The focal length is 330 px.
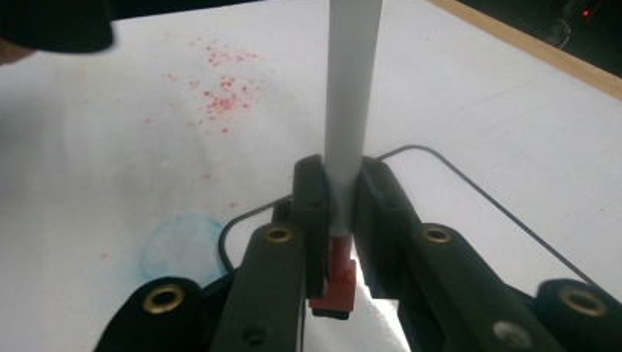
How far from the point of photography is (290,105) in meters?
0.263

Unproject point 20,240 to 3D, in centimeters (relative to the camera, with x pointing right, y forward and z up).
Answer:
(-15.1, 17.0, -3.4)

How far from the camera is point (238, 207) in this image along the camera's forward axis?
193 millimetres

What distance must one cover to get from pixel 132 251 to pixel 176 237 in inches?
0.87

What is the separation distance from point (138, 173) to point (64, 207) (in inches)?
1.67

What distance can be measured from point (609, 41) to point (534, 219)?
1.687m

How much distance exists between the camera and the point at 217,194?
0.199 metres

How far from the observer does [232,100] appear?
262 millimetres

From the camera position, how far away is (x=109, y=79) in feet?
0.888

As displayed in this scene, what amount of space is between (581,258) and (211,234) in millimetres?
207

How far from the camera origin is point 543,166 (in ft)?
0.771

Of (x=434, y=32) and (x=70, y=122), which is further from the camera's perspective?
(x=434, y=32)

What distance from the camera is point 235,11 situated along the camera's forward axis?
0.377 meters

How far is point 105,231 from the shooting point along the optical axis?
177 mm

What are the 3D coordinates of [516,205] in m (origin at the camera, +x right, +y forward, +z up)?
(0.130, 0.207, -0.019)

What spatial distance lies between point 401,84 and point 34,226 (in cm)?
28.3

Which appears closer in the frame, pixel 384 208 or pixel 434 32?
pixel 384 208

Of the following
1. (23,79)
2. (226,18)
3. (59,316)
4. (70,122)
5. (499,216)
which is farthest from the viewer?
(226,18)

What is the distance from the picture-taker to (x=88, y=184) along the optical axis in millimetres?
198

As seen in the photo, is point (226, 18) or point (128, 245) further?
point (226, 18)

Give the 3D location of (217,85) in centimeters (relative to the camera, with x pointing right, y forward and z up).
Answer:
(-7.8, 27.5, 7.6)

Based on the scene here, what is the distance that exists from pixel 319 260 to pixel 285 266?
0.018 metres

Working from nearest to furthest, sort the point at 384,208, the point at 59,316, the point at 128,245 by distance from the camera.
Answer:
the point at 384,208 → the point at 59,316 → the point at 128,245
